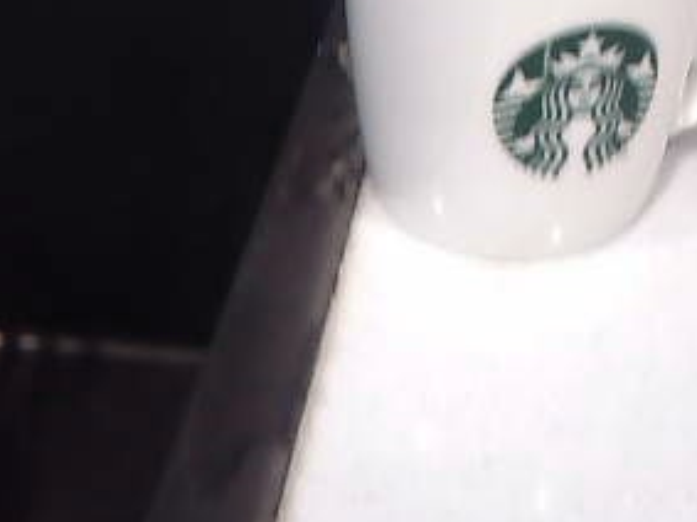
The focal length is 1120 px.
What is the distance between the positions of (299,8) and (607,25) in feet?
0.643

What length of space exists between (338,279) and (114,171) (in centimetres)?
22.2

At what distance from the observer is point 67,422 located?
0.504 metres

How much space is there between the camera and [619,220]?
0.916 ft

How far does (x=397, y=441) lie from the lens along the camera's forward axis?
0.236 metres

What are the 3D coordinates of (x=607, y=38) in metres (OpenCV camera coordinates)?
(0.055, -0.048, 0.235)

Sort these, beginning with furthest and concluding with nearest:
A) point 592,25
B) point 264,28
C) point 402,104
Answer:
point 264,28, point 402,104, point 592,25

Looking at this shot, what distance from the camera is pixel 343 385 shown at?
9.81 inches

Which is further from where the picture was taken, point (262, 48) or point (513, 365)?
point (262, 48)

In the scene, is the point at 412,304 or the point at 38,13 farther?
the point at 38,13

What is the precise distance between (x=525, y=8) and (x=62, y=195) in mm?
301

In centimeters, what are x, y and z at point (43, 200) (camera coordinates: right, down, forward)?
(-13.1, -2.6, 48.6)

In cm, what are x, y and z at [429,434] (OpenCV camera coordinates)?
(1.7, 3.7, 23.8)

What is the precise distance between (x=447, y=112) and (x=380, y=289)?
0.158 ft

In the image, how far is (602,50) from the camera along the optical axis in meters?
0.237

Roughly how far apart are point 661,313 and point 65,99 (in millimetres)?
278

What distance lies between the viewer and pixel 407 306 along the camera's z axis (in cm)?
26.8

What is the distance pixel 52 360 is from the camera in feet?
1.738

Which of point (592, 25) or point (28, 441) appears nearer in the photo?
point (592, 25)

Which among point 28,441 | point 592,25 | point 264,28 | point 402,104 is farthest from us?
point 28,441

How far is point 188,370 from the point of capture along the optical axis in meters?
0.524

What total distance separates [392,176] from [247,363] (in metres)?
0.063

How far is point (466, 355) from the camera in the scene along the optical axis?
25.5cm
